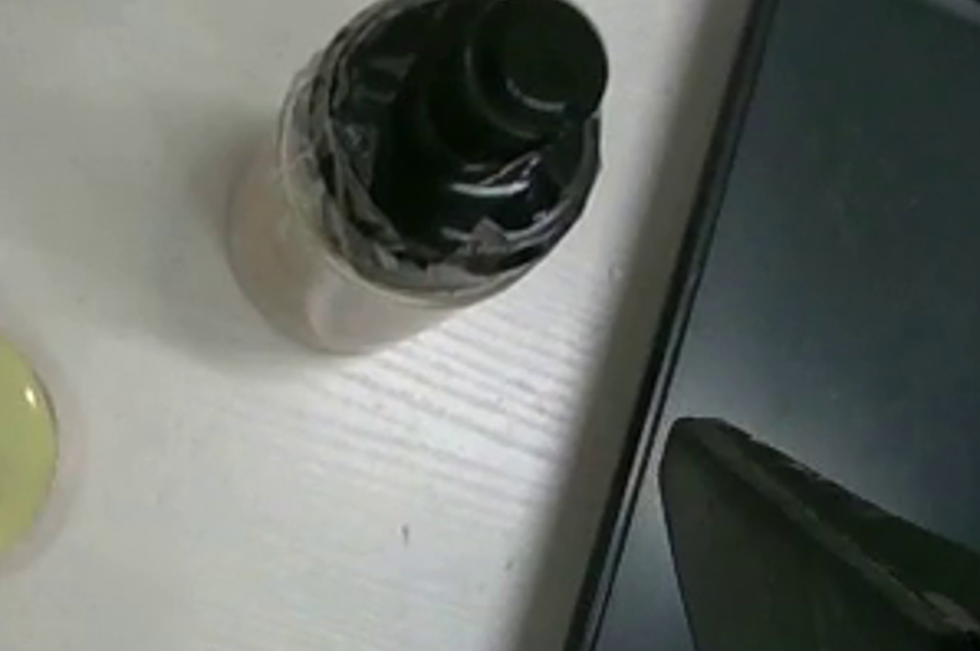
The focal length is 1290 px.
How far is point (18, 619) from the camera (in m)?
0.318
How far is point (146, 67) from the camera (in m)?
0.343
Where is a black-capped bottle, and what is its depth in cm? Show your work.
Position in the image: (425, 166)
Edges: (317, 57), (528, 269)
Apparent size = sqrt((528 - 317)**2 + (269 - 57)**2) = 299 px
True size ~ 5.7 cm
Depth = focal length * true size / apparent size = 1290 * 5.7 / 299 = 24.6 cm
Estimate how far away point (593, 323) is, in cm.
36.0
